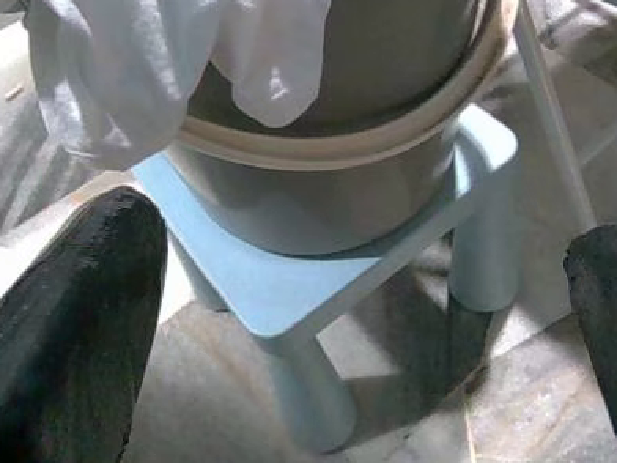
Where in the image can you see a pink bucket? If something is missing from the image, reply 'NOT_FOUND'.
NOT_FOUND
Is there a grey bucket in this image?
yes
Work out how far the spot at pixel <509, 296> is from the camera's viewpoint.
around 77.5 cm
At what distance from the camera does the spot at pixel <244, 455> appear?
around 75.4 cm
